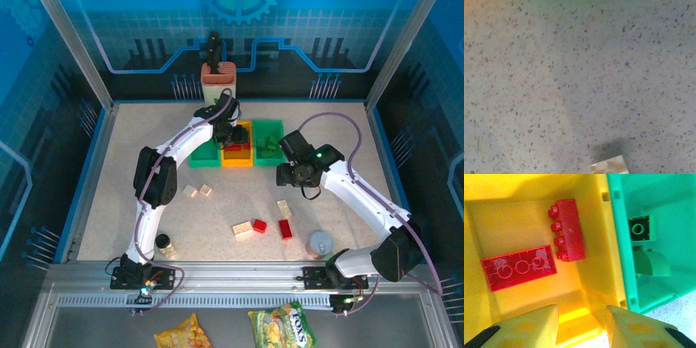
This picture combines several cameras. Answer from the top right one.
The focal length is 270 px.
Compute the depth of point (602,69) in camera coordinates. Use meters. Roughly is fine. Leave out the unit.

0.25

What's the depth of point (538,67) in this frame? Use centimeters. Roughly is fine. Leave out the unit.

26

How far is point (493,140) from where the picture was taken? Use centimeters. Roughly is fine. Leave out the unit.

27

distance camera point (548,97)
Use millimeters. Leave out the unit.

261

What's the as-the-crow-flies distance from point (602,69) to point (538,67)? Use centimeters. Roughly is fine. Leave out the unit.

6

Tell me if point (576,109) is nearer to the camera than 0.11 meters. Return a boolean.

false

